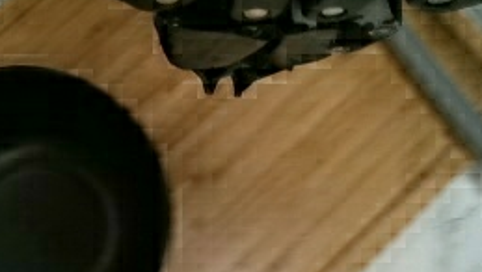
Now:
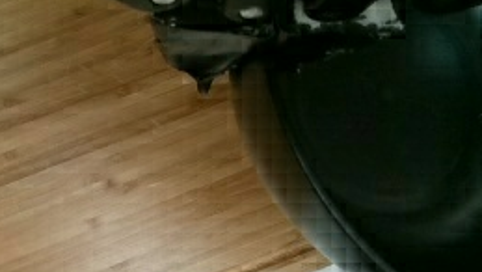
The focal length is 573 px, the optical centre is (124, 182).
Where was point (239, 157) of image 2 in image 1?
[319, 102]
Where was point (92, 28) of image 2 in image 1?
[119, 37]
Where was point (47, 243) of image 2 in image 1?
hidden
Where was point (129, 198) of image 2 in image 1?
[224, 186]
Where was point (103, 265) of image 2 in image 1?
[226, 265]
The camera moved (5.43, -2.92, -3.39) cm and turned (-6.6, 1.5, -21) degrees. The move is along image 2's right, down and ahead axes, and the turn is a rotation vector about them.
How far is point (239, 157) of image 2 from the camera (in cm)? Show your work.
Match in image 1: (319, 102)
Lens distortion: small
Without the rotation = (319, 102) rotated by (6.6, -1.5, 21) degrees = (333, 110)
Shift in x = 333 − 239 = 94 px
Pixels from centre = 333 − 124 = 209 px
Depth = (focal length × move right − pixels from centre × move ahead) ÷ shift = (573 × 5.43 − 209 × (-3.39)) ÷ 94 = (3111.39 − (-708.51)) ÷ 94 = 3819.9 ÷ 94 = 40.6 cm
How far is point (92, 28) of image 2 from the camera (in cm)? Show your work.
Match in image 1: (119, 37)
Lens distortion: small
Without the rotation = (119, 37) rotated by (6.6, -1.5, 21) degrees = (170, -29)
Shift in x = 170 − 92 = 78 px
Pixels from centre = 170 − 124 = 46 px
Depth = (focal length × move right − pixels from centre × move ahead) ÷ shift = (573 × 5.43 − 46 × (-3.39)) ÷ 78 = (3111.39 − (-155.94)) ÷ 78 = 3267.33 ÷ 78 = 41.9 cm
